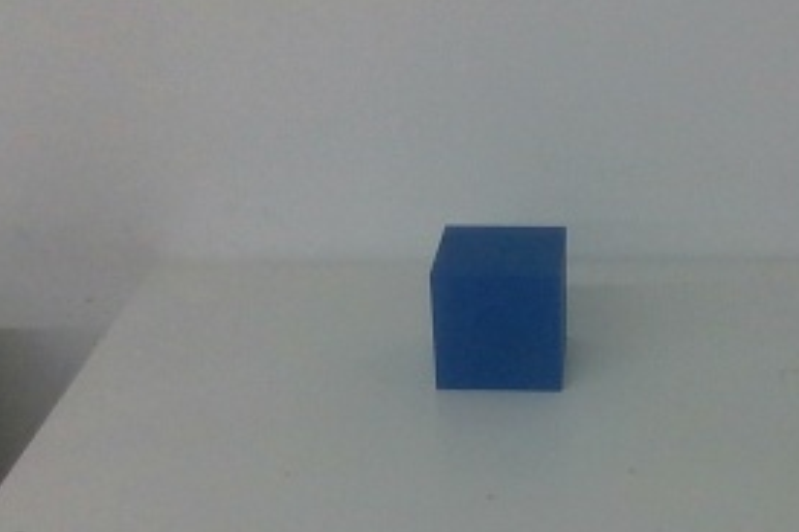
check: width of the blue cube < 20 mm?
No.
